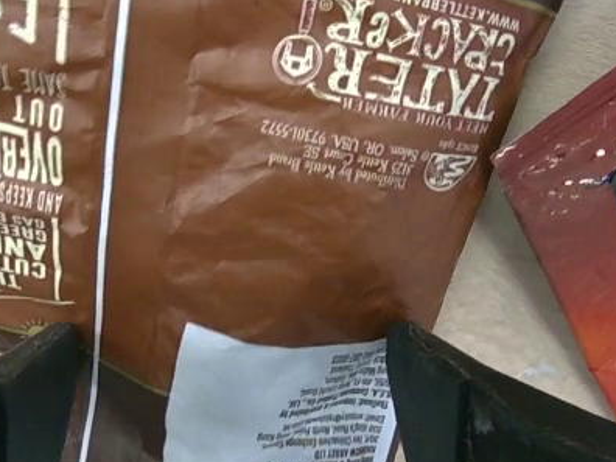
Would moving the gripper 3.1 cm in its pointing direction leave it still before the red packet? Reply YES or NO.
NO
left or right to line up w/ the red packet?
Should be right.
